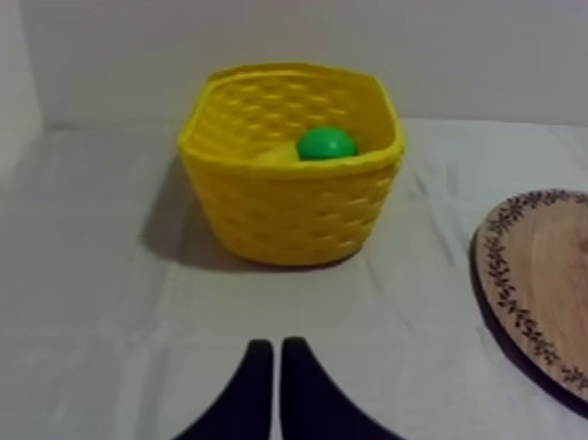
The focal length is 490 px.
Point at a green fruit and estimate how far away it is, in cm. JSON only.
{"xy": [326, 144], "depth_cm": 47.5}
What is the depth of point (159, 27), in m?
0.591
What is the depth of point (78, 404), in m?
0.314
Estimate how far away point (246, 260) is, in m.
0.437
